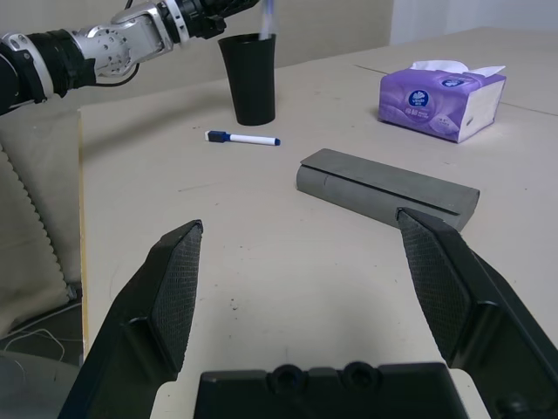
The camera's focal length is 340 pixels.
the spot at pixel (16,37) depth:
34cm
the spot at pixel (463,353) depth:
9cm
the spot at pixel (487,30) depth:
96cm
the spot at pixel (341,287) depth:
24cm
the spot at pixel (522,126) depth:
43cm
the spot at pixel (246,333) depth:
22cm
